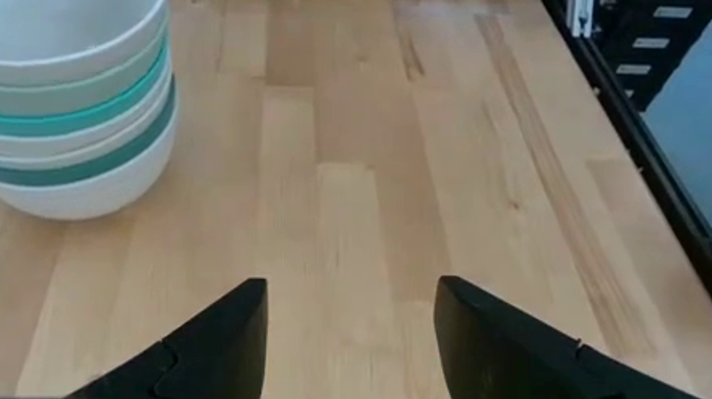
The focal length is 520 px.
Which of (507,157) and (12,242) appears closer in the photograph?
(12,242)

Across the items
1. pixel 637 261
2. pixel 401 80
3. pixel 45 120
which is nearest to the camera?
pixel 45 120

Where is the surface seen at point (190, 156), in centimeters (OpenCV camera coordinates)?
(-13.9, -3.6, 42.2)

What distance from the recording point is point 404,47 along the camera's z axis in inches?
21.97

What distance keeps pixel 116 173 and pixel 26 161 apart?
0.05 m

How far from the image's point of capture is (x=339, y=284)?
36.2 centimetres

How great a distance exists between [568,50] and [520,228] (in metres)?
0.27

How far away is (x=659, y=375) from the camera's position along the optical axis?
0.35 metres

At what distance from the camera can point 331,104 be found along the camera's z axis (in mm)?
484

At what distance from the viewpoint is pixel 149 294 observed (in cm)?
33.7

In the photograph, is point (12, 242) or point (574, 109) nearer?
point (12, 242)

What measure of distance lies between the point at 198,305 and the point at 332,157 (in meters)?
0.17

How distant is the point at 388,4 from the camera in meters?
0.61

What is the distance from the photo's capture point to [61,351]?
30.3 cm

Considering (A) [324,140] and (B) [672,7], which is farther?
(B) [672,7]

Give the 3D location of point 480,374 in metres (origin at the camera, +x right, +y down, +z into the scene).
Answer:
(0.020, 0.028, 0.085)

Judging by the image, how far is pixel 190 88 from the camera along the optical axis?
476mm

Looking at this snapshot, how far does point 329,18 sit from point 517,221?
31.0cm

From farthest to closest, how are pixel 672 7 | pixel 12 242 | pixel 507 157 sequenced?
1. pixel 672 7
2. pixel 507 157
3. pixel 12 242

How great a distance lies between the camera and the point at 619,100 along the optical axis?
53.2 centimetres

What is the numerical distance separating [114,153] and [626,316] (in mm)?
357

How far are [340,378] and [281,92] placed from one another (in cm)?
27.8

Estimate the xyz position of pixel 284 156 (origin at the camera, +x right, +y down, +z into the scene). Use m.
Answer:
(-0.061, -0.036, 0.435)
